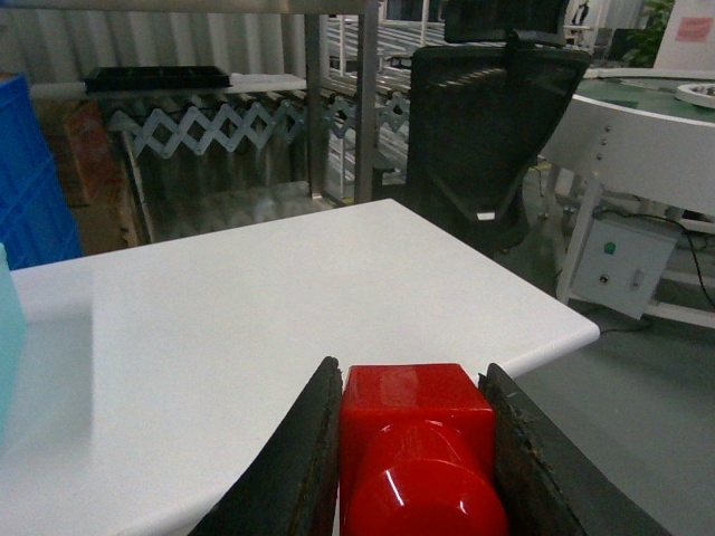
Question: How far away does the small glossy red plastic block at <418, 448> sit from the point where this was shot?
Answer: The depth is 75 mm.

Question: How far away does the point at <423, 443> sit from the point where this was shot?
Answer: The depth is 76 mm.

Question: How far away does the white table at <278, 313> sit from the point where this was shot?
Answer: The depth is 574 mm.

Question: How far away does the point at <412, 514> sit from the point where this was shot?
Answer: The depth is 68 mm.

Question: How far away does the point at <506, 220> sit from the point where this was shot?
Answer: The depth is 1425 mm.

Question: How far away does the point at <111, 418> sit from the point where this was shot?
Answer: The depth is 417 mm.

